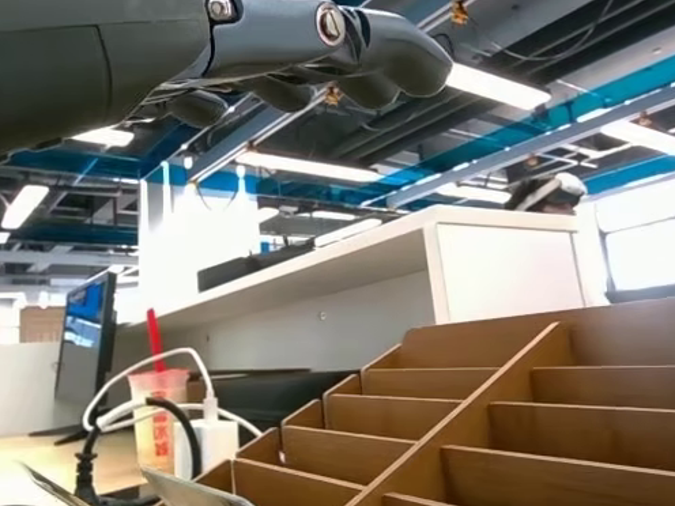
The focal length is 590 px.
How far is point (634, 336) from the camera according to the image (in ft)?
0.720

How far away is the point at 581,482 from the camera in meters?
0.149

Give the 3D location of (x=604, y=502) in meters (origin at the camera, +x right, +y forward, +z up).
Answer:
(0.062, 0.144, -0.059)

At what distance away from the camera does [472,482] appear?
0.572 feet

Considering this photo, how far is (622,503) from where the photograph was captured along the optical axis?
141 mm

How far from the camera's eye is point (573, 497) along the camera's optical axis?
0.494ft

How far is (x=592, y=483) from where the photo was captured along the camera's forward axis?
14.7 cm

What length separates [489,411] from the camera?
200mm

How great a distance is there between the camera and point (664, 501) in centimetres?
13.4

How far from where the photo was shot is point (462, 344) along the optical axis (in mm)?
281
